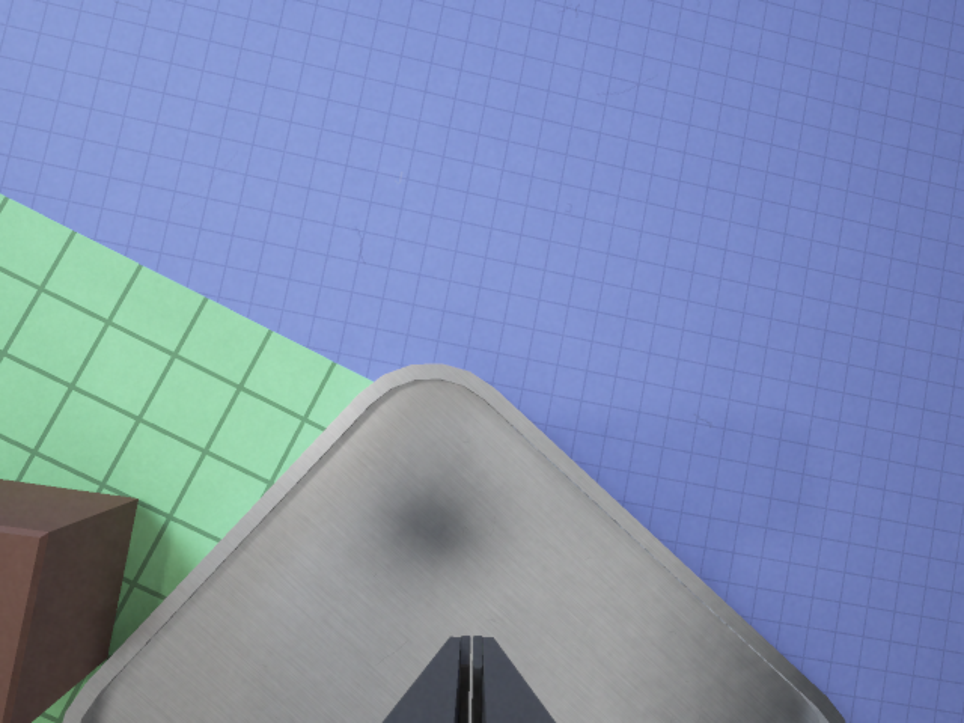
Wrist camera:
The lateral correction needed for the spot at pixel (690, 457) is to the right.
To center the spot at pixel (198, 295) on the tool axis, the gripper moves 95 millimeters left and 98 millimeters up.
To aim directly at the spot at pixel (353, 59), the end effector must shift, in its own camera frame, up.
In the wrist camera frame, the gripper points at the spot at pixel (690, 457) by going up.
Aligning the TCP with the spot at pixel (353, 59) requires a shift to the left.
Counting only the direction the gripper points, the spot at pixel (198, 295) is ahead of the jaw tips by 61 millimeters.
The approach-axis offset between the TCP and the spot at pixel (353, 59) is 72 millimeters.
